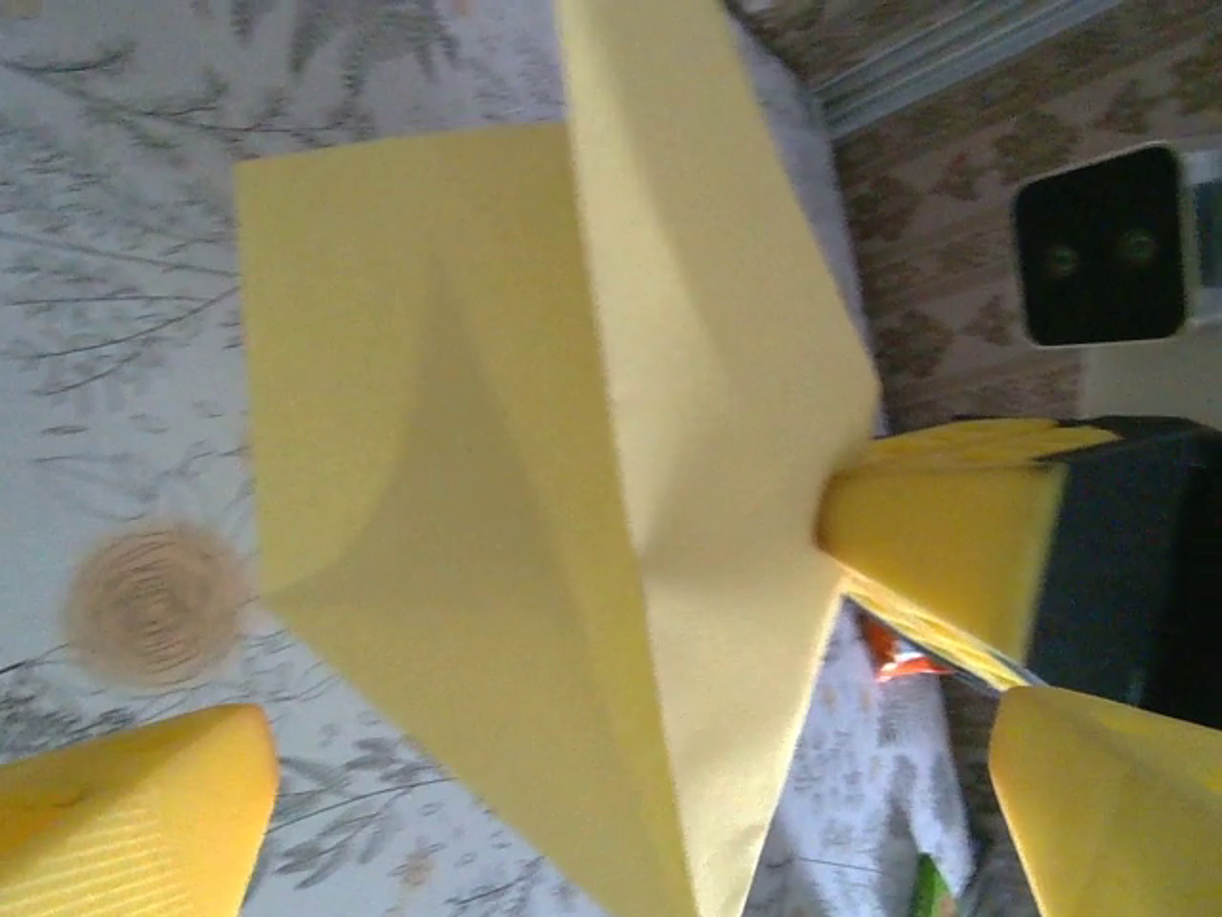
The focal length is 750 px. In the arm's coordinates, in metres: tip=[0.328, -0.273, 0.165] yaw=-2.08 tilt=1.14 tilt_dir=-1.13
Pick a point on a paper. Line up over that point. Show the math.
Paper: at (684, 371)
Where the gripper would land: (154, 747)
Gap right in the image ≈ 0.010 m
Gap up in the image ≈ 0.054 m
Image right, in the arm's axes = (cos(yaw), sin(yaw)) = (cos(-2.08), sin(-2.08)) = (-0.487, -0.873)
Image up, in the arm's axes = (-sin(yaw), cos(yaw)) = (0.873, -0.487)
Move = gap right × image right + gap up × image up = 0.010 × (-0.487, -0.873) + 0.054 × (0.873, -0.487) = (0.042, -0.035) m
New position = tip + move = (0.328, -0.273) + (0.042, -0.035) = (0.370, -0.308) m
Length of the move = √(0.042² + (-0.035)²) = 0.055 m
Lined up to begin with (within 0.02 m)? 0.055 ≥ 0.02, so no
